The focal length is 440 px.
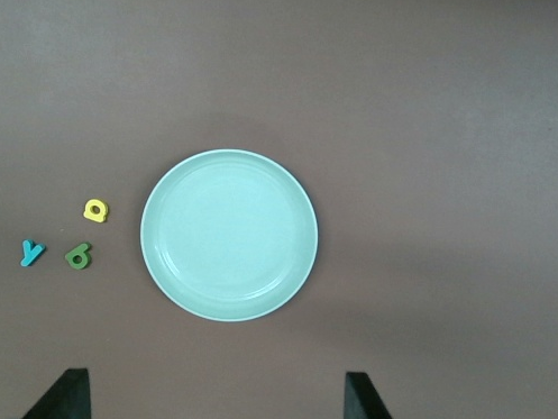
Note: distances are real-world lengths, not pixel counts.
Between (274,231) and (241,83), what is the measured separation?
0.555 ft

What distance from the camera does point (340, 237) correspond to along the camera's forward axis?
51.2 cm

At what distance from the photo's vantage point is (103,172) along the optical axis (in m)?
0.489

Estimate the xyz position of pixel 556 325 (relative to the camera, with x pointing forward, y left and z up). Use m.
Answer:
(0.540, -0.334, -0.140)

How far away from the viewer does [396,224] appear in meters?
0.512

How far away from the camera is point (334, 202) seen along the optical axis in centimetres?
50.5

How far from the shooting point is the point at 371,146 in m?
0.496

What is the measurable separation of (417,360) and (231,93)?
0.389 meters

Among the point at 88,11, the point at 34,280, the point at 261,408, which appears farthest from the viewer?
the point at 261,408

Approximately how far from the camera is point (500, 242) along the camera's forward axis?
520 mm

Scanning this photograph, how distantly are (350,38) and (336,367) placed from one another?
38.5 centimetres

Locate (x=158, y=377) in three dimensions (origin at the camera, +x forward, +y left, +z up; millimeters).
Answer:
(535, 152, -214)

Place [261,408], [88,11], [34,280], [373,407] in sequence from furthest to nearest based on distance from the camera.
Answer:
[261,408]
[34,280]
[88,11]
[373,407]

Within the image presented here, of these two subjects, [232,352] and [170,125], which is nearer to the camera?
[170,125]

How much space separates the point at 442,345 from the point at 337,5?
413 mm

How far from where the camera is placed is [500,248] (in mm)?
521

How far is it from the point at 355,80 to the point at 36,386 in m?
0.544

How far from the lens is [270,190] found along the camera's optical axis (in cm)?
49.3

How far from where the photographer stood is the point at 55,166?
1.594 ft

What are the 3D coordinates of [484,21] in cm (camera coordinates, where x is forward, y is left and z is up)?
(47.8, -21.7, 19.9)

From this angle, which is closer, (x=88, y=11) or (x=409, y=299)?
(x=88, y=11)

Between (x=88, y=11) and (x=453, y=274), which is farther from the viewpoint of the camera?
(x=453, y=274)

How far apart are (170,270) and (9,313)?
0.712 feet
